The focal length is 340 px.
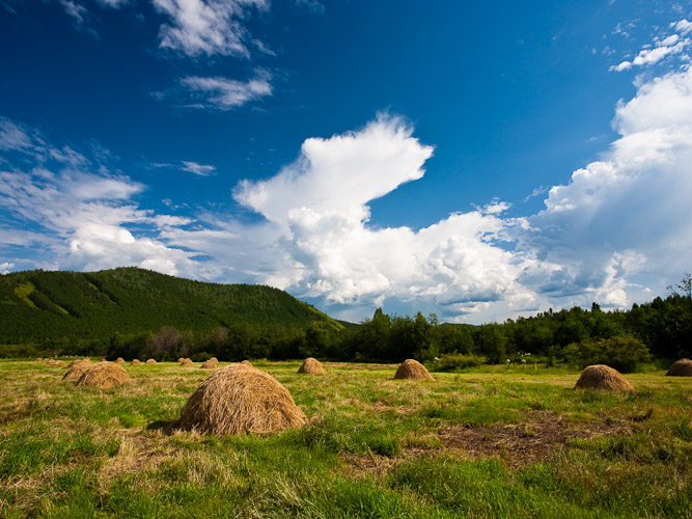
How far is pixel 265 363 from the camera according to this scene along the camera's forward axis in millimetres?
59583

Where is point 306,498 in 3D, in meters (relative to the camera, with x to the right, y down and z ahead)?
(-0.45, 2.91, 4.14)

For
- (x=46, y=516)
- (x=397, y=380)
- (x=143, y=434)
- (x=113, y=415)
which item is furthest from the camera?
(x=397, y=380)

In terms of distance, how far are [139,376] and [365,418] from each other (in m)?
24.3

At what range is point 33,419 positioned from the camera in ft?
30.2

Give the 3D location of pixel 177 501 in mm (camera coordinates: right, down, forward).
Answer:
(-2121, 3121, 4483)

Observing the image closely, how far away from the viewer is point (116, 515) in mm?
4138

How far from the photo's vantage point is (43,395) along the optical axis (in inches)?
544

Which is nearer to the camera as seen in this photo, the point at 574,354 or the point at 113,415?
the point at 113,415

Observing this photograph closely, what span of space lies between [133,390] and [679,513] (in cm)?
1871

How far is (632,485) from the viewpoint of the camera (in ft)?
14.8

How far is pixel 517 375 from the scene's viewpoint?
107 ft

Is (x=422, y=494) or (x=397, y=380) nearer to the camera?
(x=422, y=494)

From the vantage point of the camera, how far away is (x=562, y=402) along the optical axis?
41.9ft

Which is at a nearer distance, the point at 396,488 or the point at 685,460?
the point at 396,488

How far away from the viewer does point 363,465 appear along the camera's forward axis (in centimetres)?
597

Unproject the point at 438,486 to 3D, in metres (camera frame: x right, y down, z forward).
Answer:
(1.29, 3.15, 4.61)

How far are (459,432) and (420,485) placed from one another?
4.54m

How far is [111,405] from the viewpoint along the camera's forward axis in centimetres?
1204

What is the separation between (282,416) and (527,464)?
5788mm

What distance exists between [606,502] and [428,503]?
2.29m

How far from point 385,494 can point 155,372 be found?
36795 millimetres

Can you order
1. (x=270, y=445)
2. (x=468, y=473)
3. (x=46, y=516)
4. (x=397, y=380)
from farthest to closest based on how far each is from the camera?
(x=397, y=380) > (x=270, y=445) > (x=468, y=473) > (x=46, y=516)
